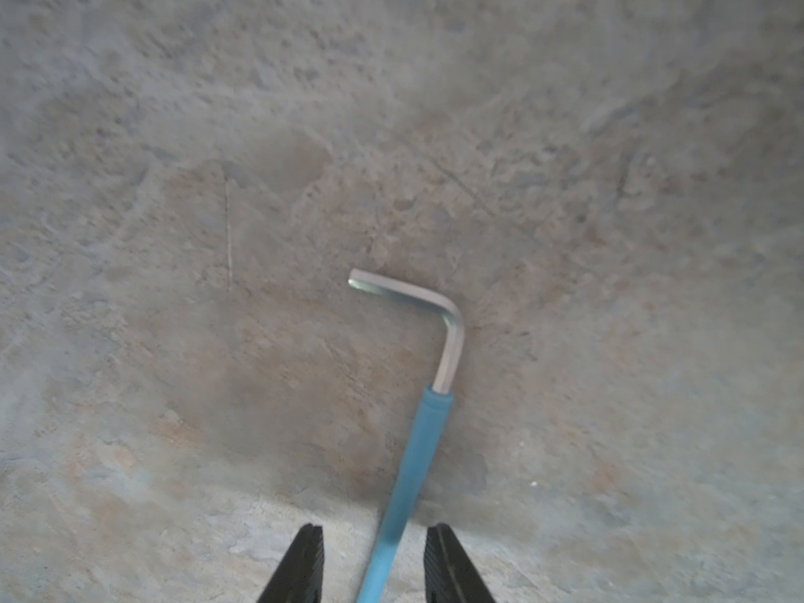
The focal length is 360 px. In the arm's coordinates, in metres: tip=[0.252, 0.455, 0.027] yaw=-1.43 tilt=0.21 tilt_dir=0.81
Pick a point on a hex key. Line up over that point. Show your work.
Hex key: at (408, 467)
Spot straight below the gripper: (381, 518)
Offset right in the image ≈ 0.008 m
Offset up in the image ≈ 0.018 m
Image right, in the arm's axes = (cos(yaw), sin(yaw)) = (cos(-1.43), sin(-1.43)) = (0.140, -0.990)
Image up, in the arm's axes = (-sin(yaw), cos(yaw)) = (0.990, 0.140)
Move = offset right × image right + offset up × image up = 0.008 × (0.140, -0.990) + 0.018 × (0.990, 0.140) = (0.019, -0.005) m
Goal = tip + move = (0.252, 0.455) + (0.019, -0.005) = (0.271, 0.450) m
Length of the move = √(0.019² + (-0.005)²) = 0.01965 m
Lined up to begin with (within 0.02 m)? 0.01965 < 0.02, so yes
